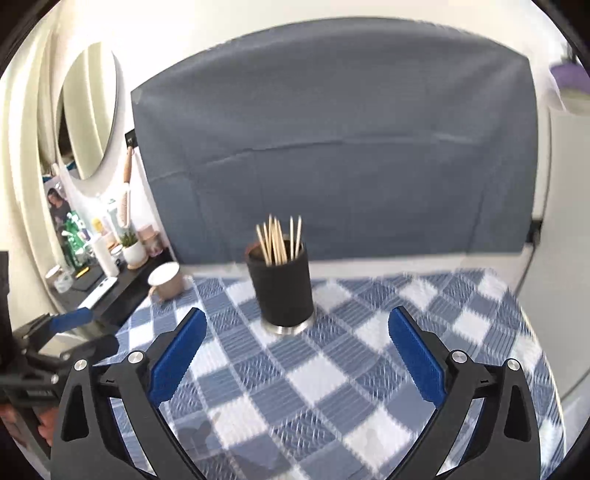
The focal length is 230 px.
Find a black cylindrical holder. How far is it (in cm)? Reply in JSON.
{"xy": [281, 287], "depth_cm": 36.4}
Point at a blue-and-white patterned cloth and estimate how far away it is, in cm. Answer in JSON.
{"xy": [326, 402], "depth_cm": 27.9}
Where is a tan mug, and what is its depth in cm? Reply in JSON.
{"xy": [166, 282], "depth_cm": 51.6}
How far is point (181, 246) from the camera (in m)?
0.68
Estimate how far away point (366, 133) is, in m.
0.42
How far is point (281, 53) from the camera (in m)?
0.36
